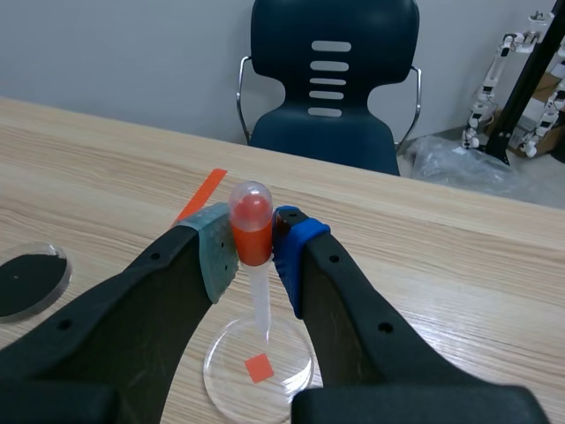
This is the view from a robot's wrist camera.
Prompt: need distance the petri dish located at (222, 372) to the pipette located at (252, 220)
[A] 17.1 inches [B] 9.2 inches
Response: B

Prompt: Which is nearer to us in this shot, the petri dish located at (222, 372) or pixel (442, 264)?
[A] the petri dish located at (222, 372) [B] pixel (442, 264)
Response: A

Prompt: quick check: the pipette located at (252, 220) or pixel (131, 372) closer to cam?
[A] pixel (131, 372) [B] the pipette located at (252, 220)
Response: A

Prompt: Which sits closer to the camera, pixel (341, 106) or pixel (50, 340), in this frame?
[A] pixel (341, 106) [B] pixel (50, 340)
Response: B

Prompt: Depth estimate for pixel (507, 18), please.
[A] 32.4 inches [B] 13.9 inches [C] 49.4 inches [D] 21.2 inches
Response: C

